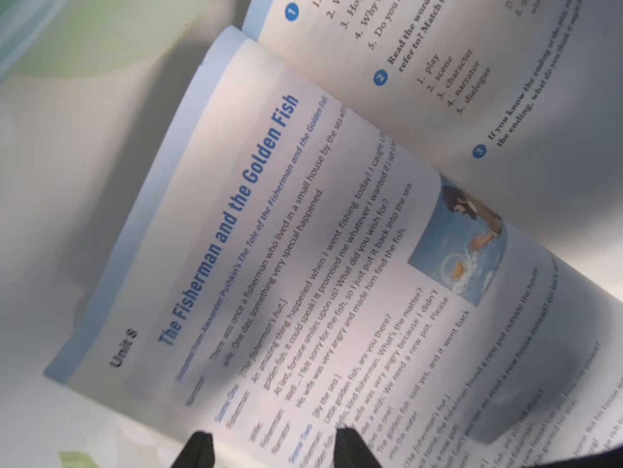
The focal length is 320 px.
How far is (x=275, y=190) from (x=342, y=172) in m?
0.026

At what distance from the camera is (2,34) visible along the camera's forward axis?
0.416ft

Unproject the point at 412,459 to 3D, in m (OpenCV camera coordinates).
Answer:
(0.044, 0.095, 0.148)

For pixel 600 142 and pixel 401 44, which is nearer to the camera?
pixel 401 44

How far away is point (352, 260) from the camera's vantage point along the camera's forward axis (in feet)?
0.420

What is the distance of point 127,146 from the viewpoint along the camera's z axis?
14.7 centimetres

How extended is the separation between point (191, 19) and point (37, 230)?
0.394ft

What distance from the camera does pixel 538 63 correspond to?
159mm

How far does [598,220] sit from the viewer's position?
7.13 inches

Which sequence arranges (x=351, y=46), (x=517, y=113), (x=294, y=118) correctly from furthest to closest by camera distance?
(x=517, y=113) > (x=351, y=46) > (x=294, y=118)

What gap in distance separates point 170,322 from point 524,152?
0.178 meters

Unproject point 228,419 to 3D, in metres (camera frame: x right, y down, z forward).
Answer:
(-0.035, 0.073, 0.130)

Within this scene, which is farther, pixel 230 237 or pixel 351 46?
pixel 351 46

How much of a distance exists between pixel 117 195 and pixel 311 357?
4.57 inches

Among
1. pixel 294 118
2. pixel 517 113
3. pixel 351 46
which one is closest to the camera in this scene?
pixel 294 118

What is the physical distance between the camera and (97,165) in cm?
14.5

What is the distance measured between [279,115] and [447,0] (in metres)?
0.091

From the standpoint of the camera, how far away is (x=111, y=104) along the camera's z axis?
14.4 cm

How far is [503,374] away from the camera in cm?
14.7

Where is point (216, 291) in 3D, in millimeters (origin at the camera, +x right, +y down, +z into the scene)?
(-37, 21, 120)

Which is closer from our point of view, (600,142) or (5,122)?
(5,122)

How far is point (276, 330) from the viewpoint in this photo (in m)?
0.127

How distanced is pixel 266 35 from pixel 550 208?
15.8cm
